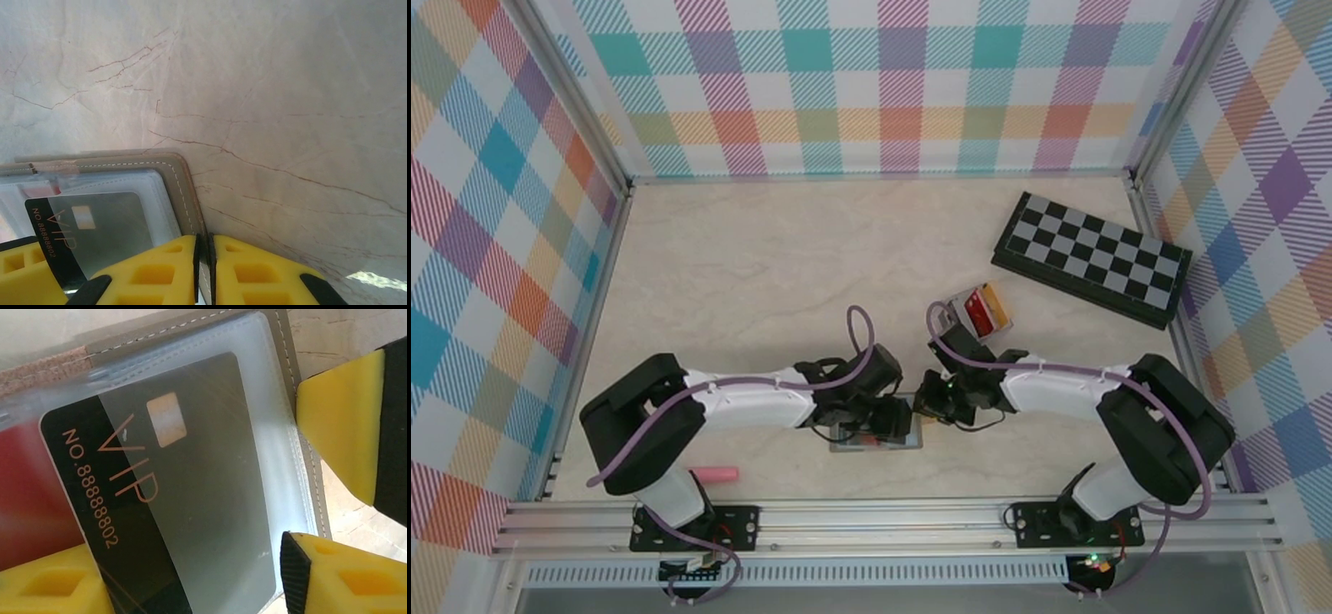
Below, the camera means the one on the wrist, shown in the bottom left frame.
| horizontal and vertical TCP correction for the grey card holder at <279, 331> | Right: 1 inch and up: 2 inches |
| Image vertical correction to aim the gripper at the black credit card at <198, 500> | Up |
